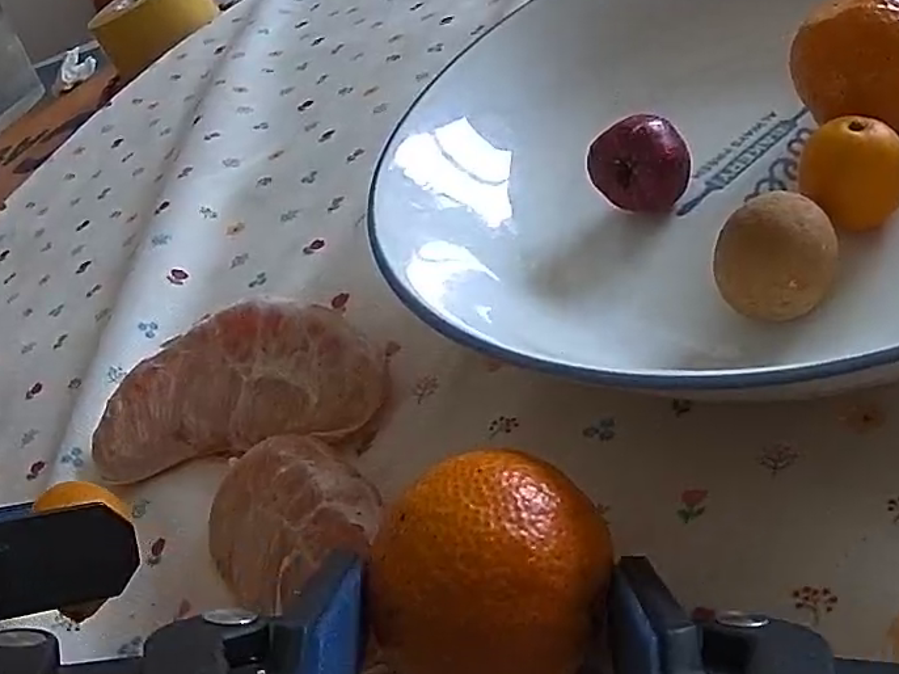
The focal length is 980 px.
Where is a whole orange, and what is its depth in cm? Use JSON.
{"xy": [490, 560], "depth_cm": 12.8}
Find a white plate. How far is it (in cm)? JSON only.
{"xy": [490, 228], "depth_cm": 24.6}
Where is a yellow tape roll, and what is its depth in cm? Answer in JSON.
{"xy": [171, 3], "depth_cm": 56.3}
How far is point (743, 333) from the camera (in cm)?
20.0
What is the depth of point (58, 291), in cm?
38.2
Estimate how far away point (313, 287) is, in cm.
29.3
